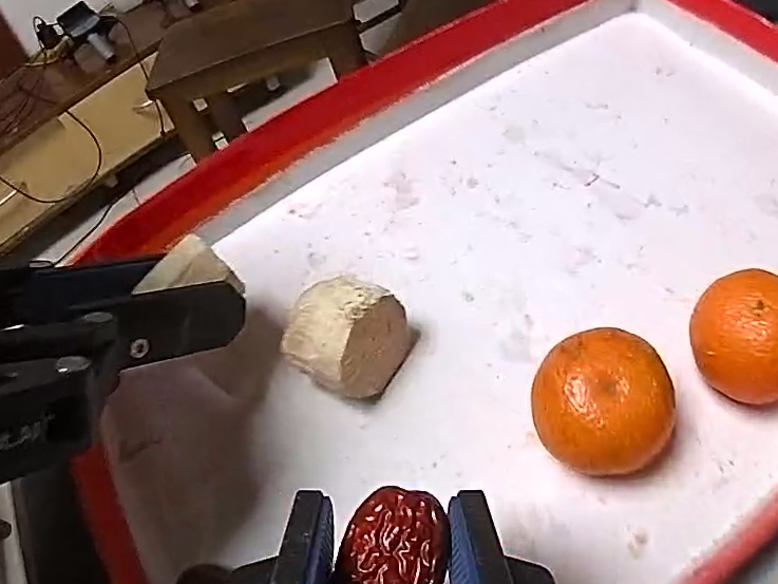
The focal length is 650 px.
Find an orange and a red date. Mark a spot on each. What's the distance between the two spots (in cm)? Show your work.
Orange: pixel (605, 407), depth ~ 14.4 cm
Red date: pixel (394, 553), depth ~ 10.8 cm
Difference across the image ~ 5.4 cm
Depth difference = 14.4 - 10.8 = 3.6 cm
Distance = sqrt(difference across the image**2 + depth difference**2) = sqrt(5.4**2 + 3.6**2) = 6.5 cm
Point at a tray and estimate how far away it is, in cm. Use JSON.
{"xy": [610, 139], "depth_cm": 22.8}
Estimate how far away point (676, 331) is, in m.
0.180
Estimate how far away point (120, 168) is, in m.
1.537
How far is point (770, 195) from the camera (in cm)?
19.9
